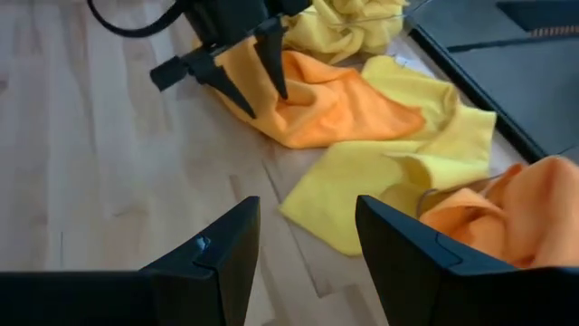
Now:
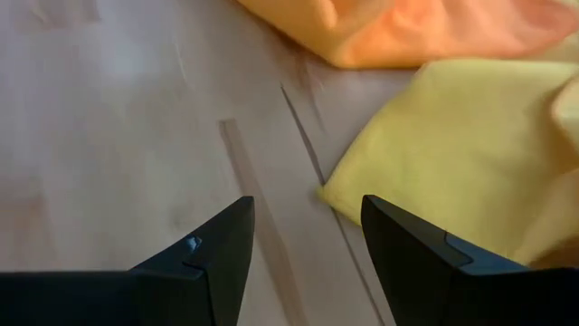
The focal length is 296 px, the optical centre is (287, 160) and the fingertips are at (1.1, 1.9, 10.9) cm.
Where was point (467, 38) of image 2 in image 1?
[361, 131]
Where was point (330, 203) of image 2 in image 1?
[284, 214]
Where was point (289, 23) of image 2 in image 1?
[265, 128]
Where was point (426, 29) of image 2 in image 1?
[339, 127]
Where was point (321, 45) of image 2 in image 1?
[280, 137]
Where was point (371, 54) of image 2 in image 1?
[307, 140]
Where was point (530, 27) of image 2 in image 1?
[398, 122]
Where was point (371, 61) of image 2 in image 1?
[308, 144]
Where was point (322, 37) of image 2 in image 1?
[281, 133]
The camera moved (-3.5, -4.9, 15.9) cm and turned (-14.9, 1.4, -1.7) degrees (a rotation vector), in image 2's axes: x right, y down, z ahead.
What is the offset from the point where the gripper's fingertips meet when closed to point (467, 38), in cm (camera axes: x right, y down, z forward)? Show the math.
In image 1: (361, 131)
Lens distortion: small
Corrected for the turn = (361, 131) rotated by (14.9, -1.4, 1.7) degrees = (360, 52)
Disparity in x = 360 − 467 = -107 px
Pixels from centre = 360 − 287 = 73 px
Depth = (focal length × move right − pixels from centre × move ahead) / disparity = (296 × (-3.5) − 73 × 15.9) / (-107) = (-1036 − 1160.7) / (-107) = -2196.7 / (-107) = 20.5 cm
Right of the camera ≈ 12.6 cm
Down from the camera ≈ -8.6 cm
Offset = (right, down, depth) − fingertips = (12.6, -8.6, 20.5) − (1.1, 1.9, 10.9) = (11.5, -10.5, 9.6) cm
Between the fingers? no
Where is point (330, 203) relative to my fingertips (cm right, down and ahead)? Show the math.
In image 1: (284, 214)
Lens distortion: small
Corrected for the turn = (284, 214) rotated by (14.9, -1.4, 1.7) degrees = (276, 136)
Disparity in y = 136 − 203 = -67 px
Pixels from centre = 136 − 160 = -24 px
Depth = (focal length × move down − pixels from centre × move ahead) / disparity = (296 × (-4.9) − (-24) × 15.9) / (-67) = (-1450.4 − (-381.6)) / (-67) = -1068.8 / (-67) = 16.0 cm
Right of the camera = (x − centre x) × depth / focal length = (330 − 287) × 16.0 / 296 = 2.3 cm
Down from the camera = (y − centre y) × depth / focal length = (203 − 160) × 16.0 / 296 = 2.3 cm
Offset = (right, down, depth) − fingertips = (2.3, 2.3, 16.0) − (1.1, 1.9, 10.9) = (1.2, 0.4, 5.1) cm
Between the fingers? no
